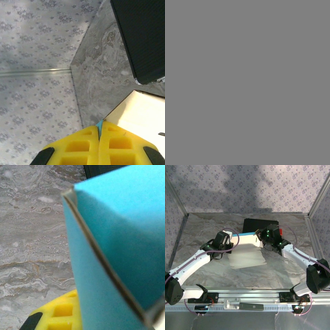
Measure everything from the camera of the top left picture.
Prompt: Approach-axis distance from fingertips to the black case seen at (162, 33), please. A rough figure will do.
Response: 0.14 m

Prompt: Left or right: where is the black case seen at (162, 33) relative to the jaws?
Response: right

